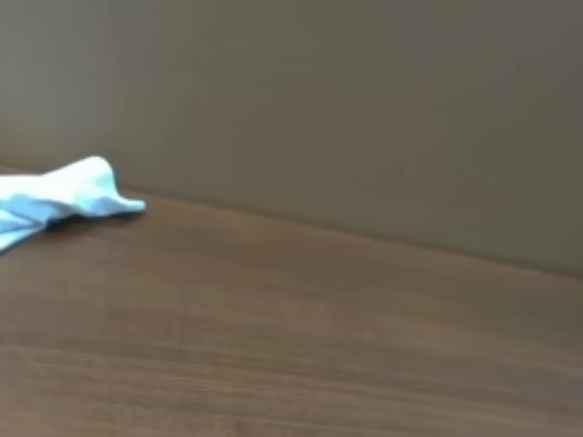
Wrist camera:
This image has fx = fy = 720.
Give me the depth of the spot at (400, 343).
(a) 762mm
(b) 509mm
(b) 509mm
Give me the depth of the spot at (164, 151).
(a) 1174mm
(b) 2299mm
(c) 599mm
(c) 599mm
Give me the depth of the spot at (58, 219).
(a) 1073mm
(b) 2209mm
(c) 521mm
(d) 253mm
(c) 521mm
